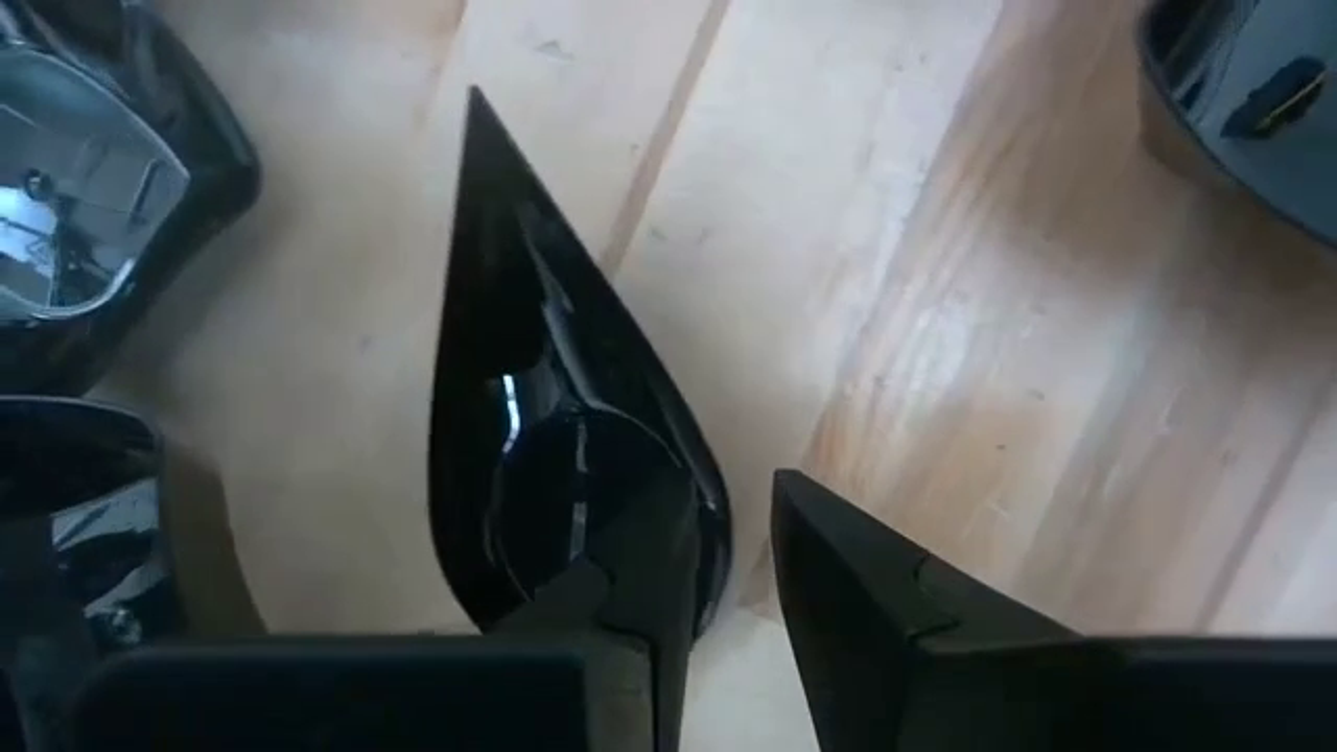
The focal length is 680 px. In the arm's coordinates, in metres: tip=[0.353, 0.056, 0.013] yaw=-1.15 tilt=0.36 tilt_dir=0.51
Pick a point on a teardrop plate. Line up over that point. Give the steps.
Teardrop plate: pixel (556, 471)
Going straight down, the gripper lands at: (729, 480)
Error right in the picture ≈ -0.028 m
Error up in the picture ≈ 0.004 m
Picture right, in the arm's axes = (cos(yaw), sin(yaw)) = (cos(-1.15), sin(-1.15)) = (0.408, -0.913)
Picture up, in the arm's axes = (-sin(yaw), cos(yaw)) = (0.913, 0.408)
Move = error right × picture right + error up × picture up = -0.028 × (0.408, -0.913) + 0.004 × (0.913, 0.408) = (-0.008, 0.027) m
New position = tip + move = (0.353, 0.056) + (-0.008, 0.027) = (0.345, 0.083) m
Distance to move = √((-0.008)² + 0.027²) = 0.028 m
Lined up to begin with (within 0.02 m)? 0.028 ≥ 0.02, so no
